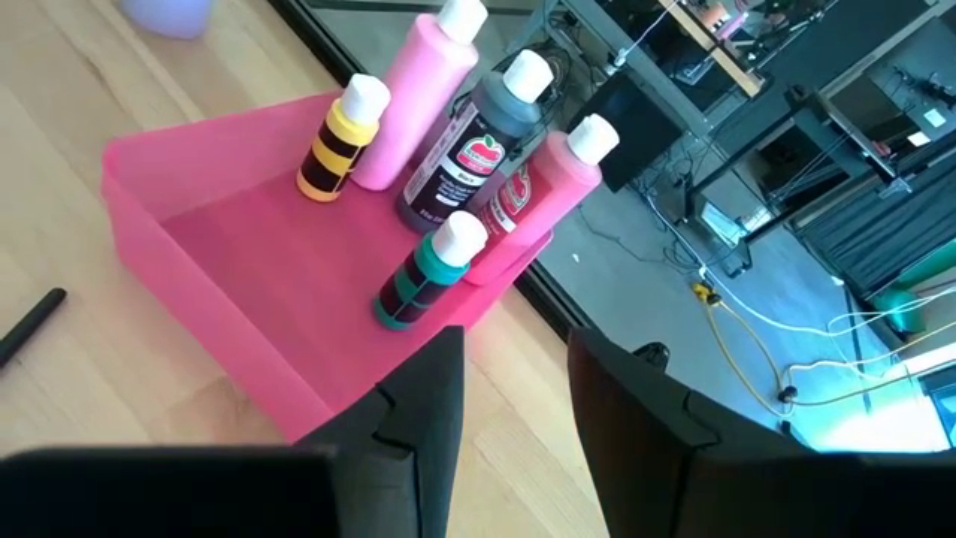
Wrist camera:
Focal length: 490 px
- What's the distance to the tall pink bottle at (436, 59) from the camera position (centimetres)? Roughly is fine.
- 32 centimetres.
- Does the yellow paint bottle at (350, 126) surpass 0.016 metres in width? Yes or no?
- Yes.
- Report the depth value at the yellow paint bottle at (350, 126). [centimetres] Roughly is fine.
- 32 centimetres.
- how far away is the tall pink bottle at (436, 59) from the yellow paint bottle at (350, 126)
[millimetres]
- 72 millimetres.
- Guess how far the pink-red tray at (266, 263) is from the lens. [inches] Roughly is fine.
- 12 inches.
